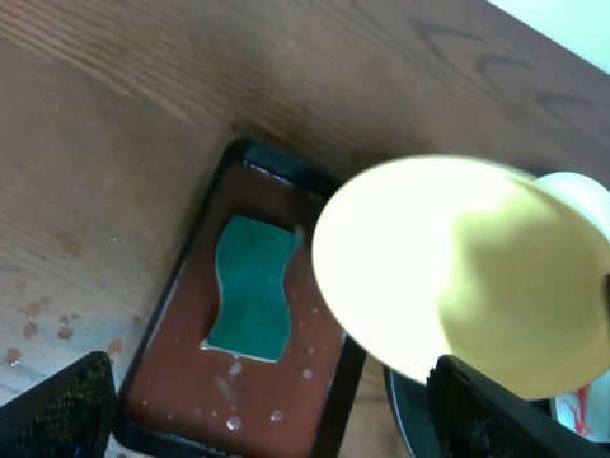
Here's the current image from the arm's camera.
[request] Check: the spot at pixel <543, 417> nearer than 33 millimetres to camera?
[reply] No.
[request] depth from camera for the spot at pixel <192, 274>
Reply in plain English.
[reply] The depth is 366 millimetres.
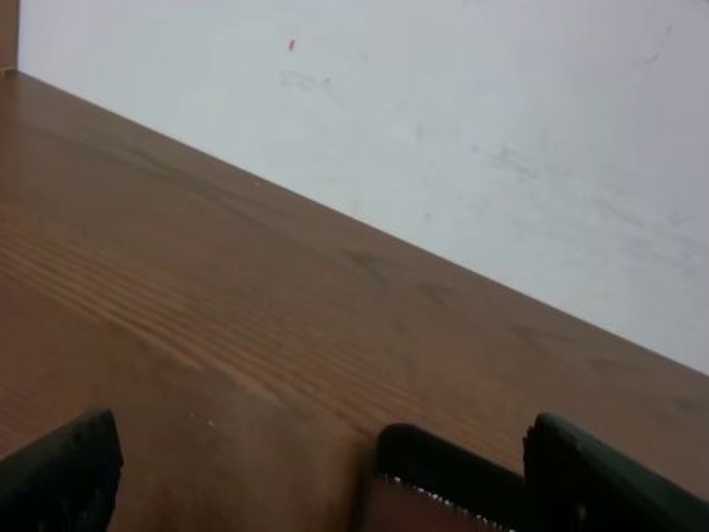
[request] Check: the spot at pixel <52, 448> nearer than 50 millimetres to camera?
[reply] No.
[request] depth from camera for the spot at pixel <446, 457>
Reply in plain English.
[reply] The depth is 295 millimetres.
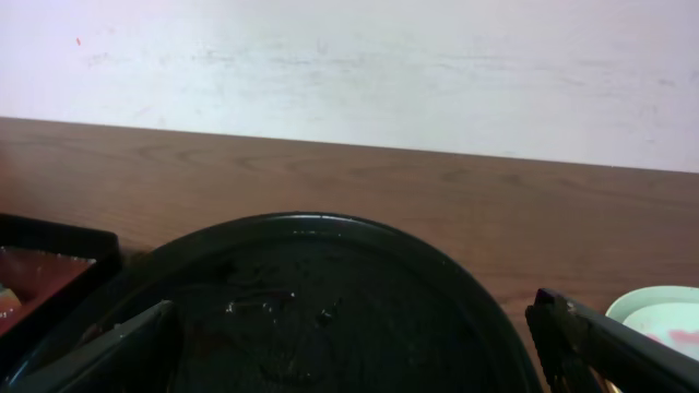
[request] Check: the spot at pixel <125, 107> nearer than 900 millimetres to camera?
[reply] Yes.
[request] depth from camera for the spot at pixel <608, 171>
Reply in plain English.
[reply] The depth is 530 millimetres.
